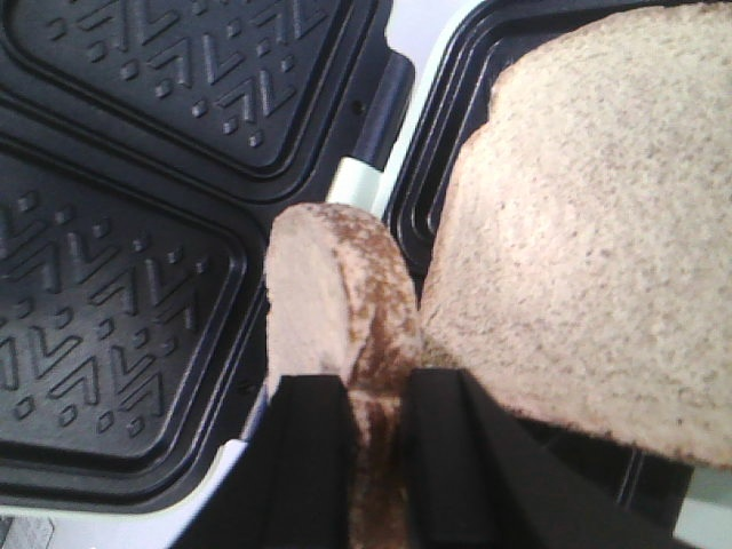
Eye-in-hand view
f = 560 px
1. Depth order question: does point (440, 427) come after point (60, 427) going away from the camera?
No
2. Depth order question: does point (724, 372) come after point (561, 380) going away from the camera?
No
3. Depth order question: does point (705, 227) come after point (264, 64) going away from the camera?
No
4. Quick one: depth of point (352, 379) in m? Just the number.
0.109
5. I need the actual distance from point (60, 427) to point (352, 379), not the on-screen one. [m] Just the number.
0.146
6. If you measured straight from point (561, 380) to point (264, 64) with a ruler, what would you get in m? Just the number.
0.161
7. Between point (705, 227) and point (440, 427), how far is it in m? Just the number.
0.100
